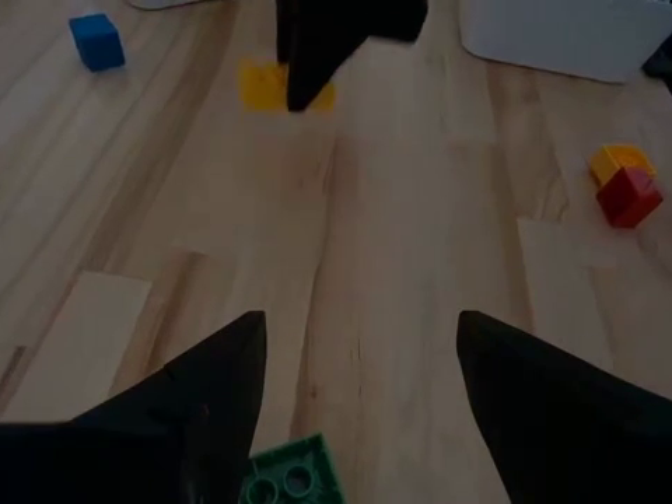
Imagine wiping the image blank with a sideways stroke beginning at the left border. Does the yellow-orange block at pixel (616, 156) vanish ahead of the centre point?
no
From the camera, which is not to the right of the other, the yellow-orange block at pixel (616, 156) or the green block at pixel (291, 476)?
the green block
